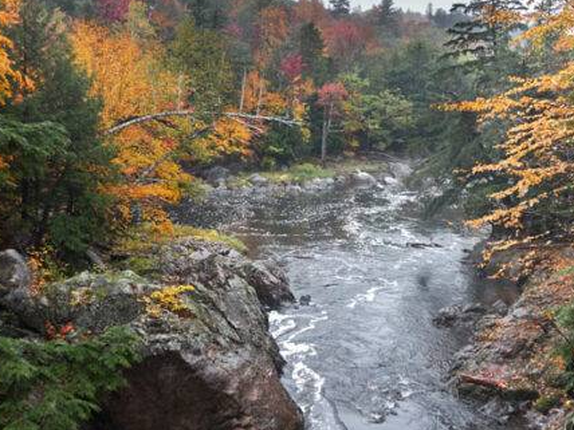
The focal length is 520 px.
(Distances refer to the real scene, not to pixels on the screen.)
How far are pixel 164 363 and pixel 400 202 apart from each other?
35.4 metres

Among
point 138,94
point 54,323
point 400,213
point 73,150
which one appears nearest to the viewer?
point 54,323

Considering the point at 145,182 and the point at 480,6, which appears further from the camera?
the point at 480,6

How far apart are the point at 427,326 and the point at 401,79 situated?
53726 millimetres

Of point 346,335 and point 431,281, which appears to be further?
point 431,281

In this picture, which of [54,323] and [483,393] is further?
[483,393]

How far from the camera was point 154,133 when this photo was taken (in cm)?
2209

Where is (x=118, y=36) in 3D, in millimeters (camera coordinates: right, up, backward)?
(-13241, 14042, -39589)

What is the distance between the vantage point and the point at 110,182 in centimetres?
1279

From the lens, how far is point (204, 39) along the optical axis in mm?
42761

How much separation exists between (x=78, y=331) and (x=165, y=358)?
1638 mm

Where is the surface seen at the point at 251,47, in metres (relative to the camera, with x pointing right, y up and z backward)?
(-4.56, 21.44, -64.93)

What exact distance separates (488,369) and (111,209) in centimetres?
1038

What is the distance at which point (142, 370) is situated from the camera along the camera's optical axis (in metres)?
8.91

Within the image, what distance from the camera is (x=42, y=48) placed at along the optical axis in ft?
42.7

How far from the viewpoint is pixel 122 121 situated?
768 inches

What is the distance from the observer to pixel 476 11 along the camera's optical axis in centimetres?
2941

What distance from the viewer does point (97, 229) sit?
494 inches

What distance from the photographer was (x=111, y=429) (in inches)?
356

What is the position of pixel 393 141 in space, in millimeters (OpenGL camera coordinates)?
(12939, 9064, -63227)

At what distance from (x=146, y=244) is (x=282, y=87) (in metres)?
41.7

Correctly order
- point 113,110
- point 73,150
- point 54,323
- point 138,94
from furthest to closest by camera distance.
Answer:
point 138,94 → point 113,110 → point 73,150 → point 54,323

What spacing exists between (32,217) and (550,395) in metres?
11.8
